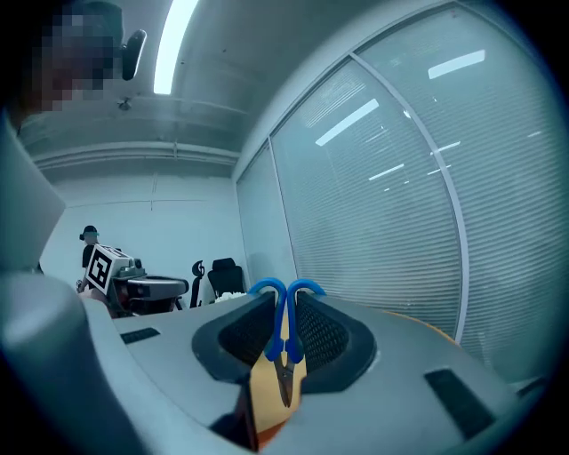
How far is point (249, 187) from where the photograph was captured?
1780 mm

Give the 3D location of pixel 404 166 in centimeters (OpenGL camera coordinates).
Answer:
(57.1, 29.0, -48.2)

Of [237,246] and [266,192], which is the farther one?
[237,246]

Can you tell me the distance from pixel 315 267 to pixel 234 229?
1611 millimetres

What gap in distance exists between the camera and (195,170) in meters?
2.000

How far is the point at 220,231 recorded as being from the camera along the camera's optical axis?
2.030 meters

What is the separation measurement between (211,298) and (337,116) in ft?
8.294

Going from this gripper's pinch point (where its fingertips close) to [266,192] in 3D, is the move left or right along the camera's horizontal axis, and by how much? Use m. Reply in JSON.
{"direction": "left", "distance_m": 0.200}

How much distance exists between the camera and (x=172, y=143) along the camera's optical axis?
4.423ft

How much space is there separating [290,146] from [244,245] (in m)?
1.534

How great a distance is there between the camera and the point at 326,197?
0.869 m

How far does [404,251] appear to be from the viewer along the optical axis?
1.703ft

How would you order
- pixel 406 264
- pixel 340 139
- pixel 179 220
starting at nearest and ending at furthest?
pixel 406 264, pixel 340 139, pixel 179 220

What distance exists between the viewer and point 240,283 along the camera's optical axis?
1.931 m

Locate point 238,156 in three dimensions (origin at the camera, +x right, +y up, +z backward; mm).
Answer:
(-761, 1161, -2000)

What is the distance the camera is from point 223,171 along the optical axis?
228.4 cm

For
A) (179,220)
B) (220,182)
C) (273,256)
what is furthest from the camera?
(220,182)

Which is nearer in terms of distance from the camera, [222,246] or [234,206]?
[222,246]

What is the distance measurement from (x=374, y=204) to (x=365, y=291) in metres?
0.494

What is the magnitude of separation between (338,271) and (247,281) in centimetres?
159.5

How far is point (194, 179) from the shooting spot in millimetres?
1968

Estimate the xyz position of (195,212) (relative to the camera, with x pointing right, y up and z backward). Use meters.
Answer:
(-1.412, 0.229, -1.881)

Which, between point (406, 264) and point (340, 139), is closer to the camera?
point (406, 264)

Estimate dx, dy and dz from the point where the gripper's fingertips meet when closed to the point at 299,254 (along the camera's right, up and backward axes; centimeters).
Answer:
(12.5, -17.5, -100.1)

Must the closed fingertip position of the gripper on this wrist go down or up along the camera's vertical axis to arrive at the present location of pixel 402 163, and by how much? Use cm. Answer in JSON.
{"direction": "up", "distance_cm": 36.3}

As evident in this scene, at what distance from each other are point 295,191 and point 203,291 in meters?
1.898

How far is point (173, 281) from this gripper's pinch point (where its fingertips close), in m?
0.199
